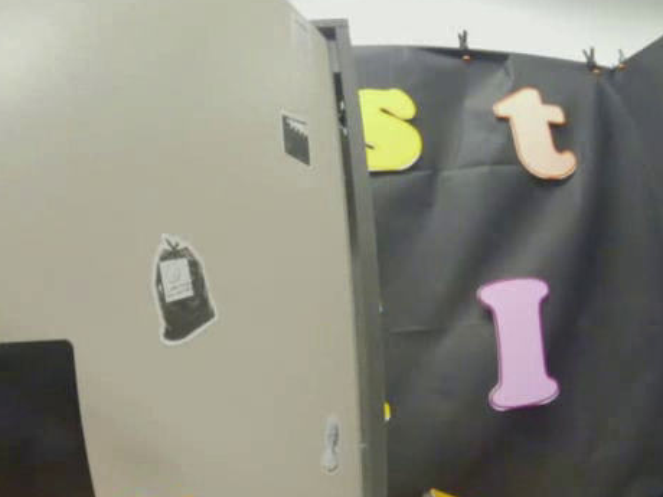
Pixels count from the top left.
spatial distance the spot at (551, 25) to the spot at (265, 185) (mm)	1186
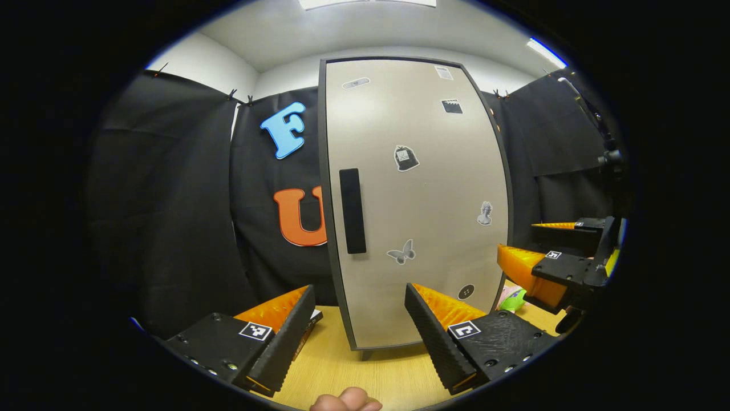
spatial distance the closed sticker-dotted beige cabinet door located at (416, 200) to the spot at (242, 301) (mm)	936
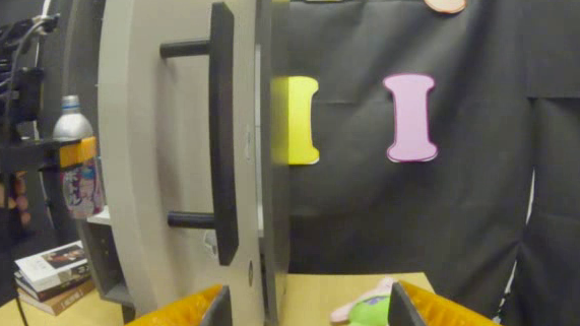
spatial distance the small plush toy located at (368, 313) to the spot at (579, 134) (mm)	740
